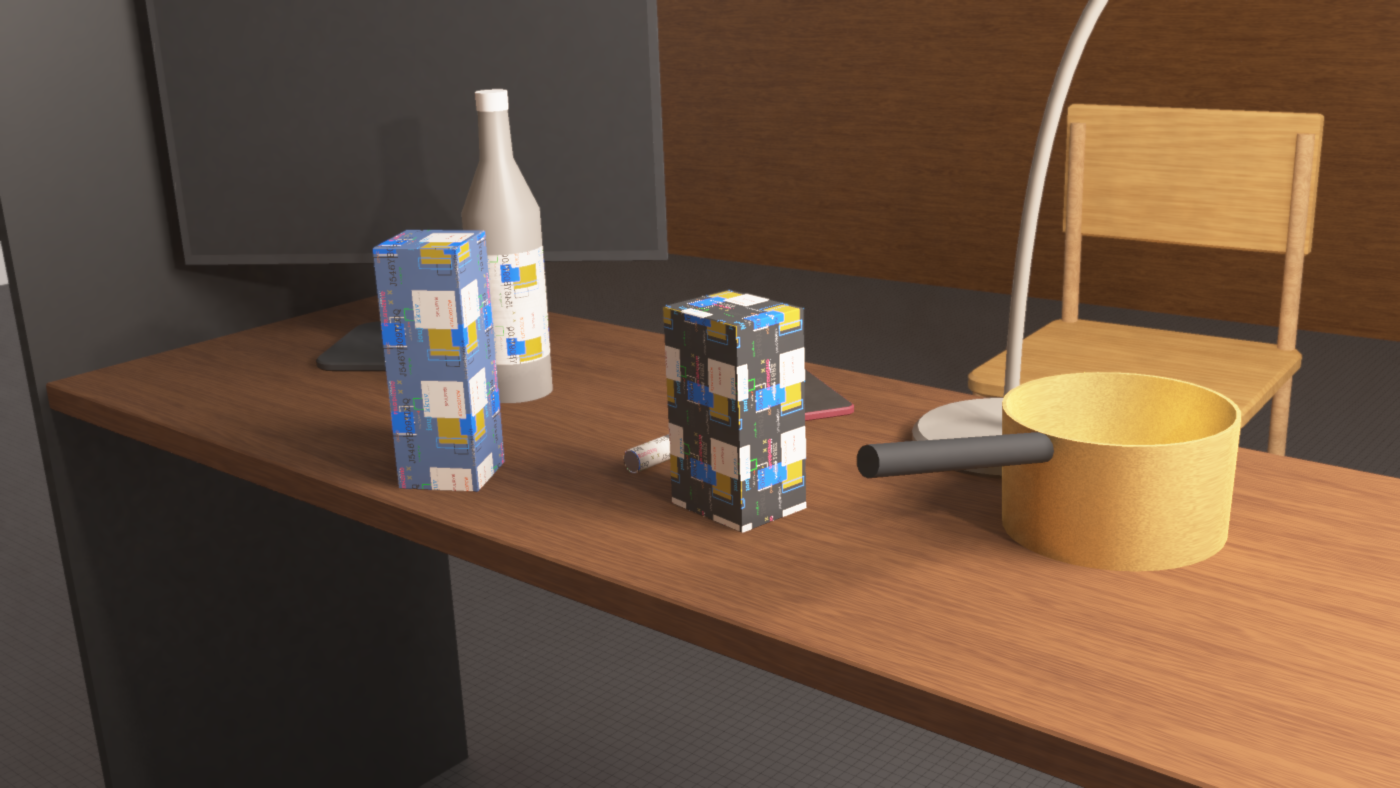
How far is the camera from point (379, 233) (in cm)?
158.0

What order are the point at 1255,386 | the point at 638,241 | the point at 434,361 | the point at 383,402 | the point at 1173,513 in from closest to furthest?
the point at 1173,513, the point at 434,361, the point at 383,402, the point at 638,241, the point at 1255,386

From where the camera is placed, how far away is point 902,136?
184.82 inches

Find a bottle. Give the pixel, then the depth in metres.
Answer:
(510, 256), 1.381 metres

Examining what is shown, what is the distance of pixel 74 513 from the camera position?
160.1 cm

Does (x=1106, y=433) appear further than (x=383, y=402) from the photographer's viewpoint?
No

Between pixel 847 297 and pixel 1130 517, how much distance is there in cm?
369.7

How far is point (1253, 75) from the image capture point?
4015mm

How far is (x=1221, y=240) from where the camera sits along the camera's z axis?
2431mm

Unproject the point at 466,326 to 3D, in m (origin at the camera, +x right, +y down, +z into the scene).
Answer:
(-0.190, -0.055, 1.166)

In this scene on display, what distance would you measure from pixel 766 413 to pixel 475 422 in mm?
258

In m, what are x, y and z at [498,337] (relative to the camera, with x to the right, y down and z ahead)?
(-0.197, -0.055, 1.405)

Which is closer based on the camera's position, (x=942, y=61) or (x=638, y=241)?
(x=638, y=241)

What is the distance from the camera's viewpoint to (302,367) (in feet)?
5.153

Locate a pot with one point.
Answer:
(1099, 481)

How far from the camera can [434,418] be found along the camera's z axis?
46.81 inches

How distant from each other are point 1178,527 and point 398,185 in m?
0.922

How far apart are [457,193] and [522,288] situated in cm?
21.7

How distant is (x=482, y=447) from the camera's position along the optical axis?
1.211 metres
